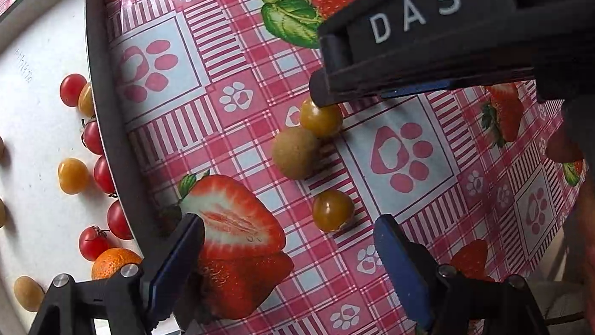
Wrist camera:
Operator: Width of the brown fruit at pixel (x=294, y=147) please. I need it in mm.
Robot: 23 mm
Operator: Give the depth of the red cherry tomato at pixel (x=72, y=85) relative to the camera. I need it in mm.
Robot: 119 mm
Operator: From where this photo was taken, how far away is the brown fruit at pixel (x=294, y=147) (mm)?
Robot: 126 mm
